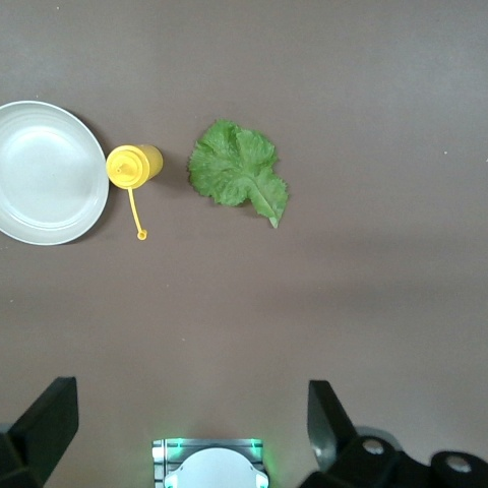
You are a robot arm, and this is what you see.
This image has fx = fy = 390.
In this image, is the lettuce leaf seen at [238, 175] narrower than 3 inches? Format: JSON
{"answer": false}
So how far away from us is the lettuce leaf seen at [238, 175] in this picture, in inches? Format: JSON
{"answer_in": 21.9}
